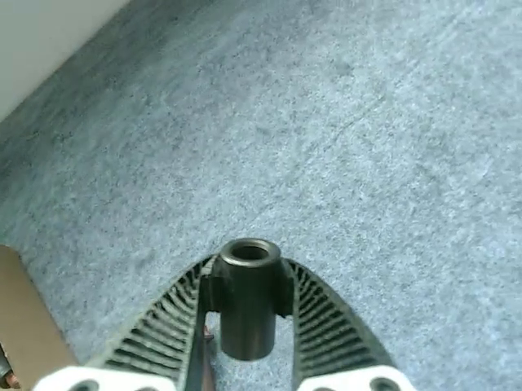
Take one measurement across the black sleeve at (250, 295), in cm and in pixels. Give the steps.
Actual size ≈ 3.8 cm
Opposite edges: (250, 239), (250, 360)
Size in pixels = 360 - 239 = 121 px
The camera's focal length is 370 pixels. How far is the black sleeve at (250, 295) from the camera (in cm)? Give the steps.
Distance = focal length · actual size / size in pixels = 370 · 3.8 / 121 = 11.6 cm
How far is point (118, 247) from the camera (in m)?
0.274
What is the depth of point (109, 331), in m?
0.249
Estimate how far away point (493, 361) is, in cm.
17.5
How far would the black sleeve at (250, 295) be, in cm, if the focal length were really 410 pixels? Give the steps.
Distance = focal length · actual size / size in pixels = 410 · 3.8 / 121 = 12.9 cm
